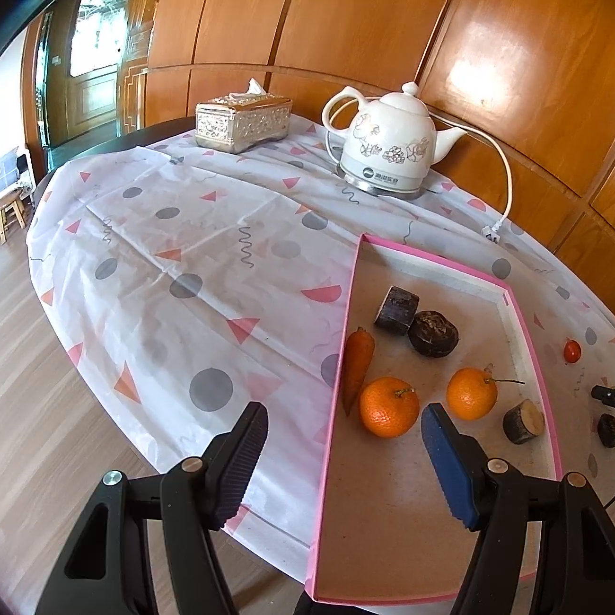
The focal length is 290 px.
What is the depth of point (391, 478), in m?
0.171
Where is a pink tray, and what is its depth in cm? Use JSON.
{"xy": [389, 541], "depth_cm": 14.4}
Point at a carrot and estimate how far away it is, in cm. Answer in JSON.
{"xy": [360, 344], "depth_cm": 20.6}
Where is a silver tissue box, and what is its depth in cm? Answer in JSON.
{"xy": [233, 122], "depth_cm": 38.4}
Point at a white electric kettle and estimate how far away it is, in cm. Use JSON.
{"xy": [391, 146], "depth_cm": 36.6}
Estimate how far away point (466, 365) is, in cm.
24.7
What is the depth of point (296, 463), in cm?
16.7
